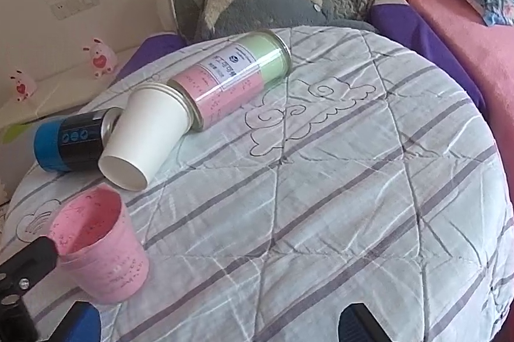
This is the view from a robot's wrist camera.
Q: What's the camera's distance to the pink translucent cup at (115, 263)? Use centimeters. Write numbers in words.
A: Twenty-four centimetres
Q: What's the camera's distance to the white paper cup at (154, 118)? Use centimeters. Write numbers in words.
A: Thirty-three centimetres
Q: Along its longest axis, how long is the white paper cup at (154, 118)? Use centimeters. Write numbers in words.
A: Eleven centimetres
